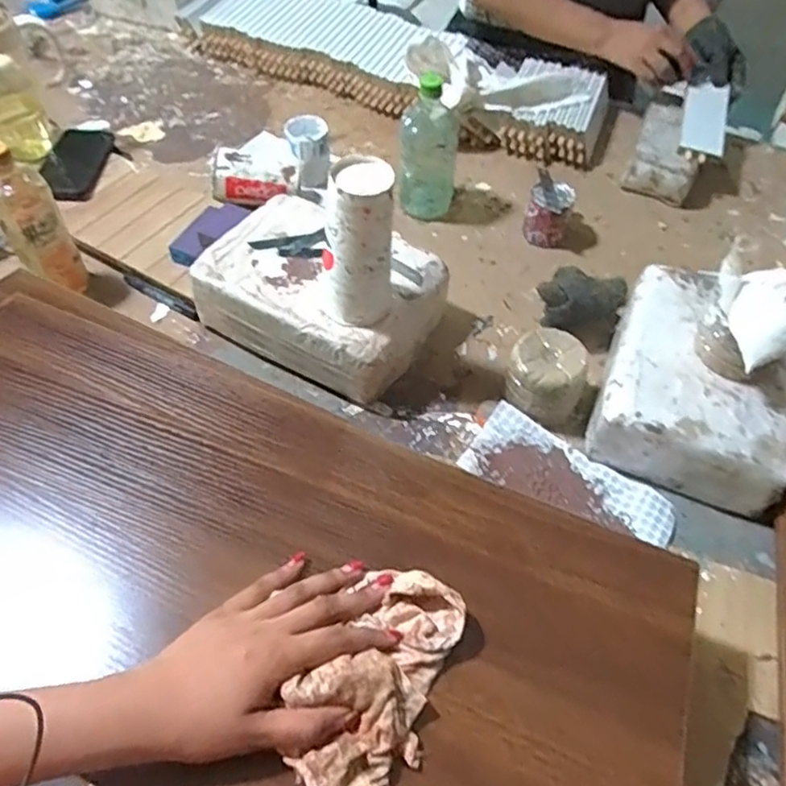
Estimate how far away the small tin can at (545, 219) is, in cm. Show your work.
Opposite edges: (557, 182), (538, 247)
Actual span ≈ 9.9 cm
Span in pixels = √((557 − 538)² + (247 − 182)²) = 68 px
Focal length ≈ 620 px
Depth = focal length × actual span ÷ span in pixels = 620 × 9.9 ÷ 68 = 90.3 cm
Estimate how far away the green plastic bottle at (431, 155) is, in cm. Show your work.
Opposite edges: (431, 71), (425, 221)
Actual span ≈ 21.8 cm
Span in pixels = √((431 − 425)² + (221 − 71)²) = 150 px
Depth = focal length × actual span ÷ span in pixels = 620 × 21.8 ÷ 150 = 90.1 cm
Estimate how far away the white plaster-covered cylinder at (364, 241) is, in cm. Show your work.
Opposite edges: (362, 155), (356, 326)
Actual span ≈ 18.1 cm
Span in pixels = √((362 − 356)² + (326 − 155)²) = 171 px
Depth = focal length × actual span ÷ span in pixels = 620 × 18.1 ÷ 171 = 65.6 cm
